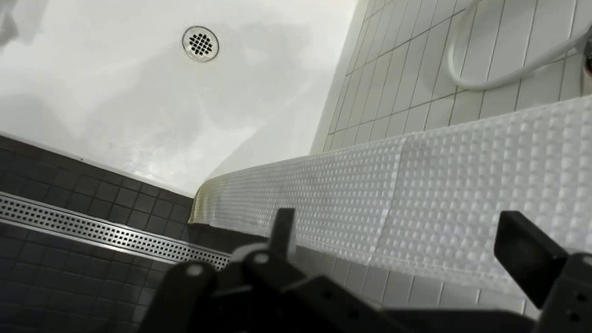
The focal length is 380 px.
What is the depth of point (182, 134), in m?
1.196
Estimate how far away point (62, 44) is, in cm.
106.8
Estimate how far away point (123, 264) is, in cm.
109.3
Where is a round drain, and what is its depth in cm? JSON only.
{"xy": [198, 39], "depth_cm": 125.5}
